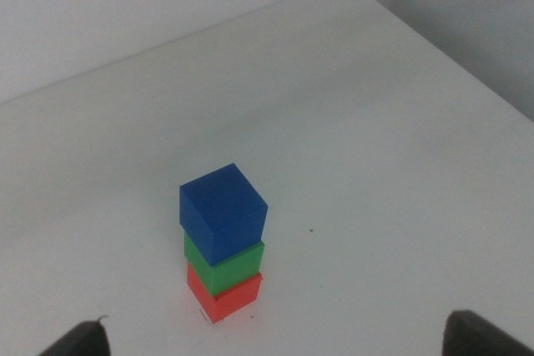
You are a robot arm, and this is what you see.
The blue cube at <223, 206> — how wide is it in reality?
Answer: Approx. 6.6 centimetres
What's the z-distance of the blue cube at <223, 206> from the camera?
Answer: Approx. 41.5 centimetres
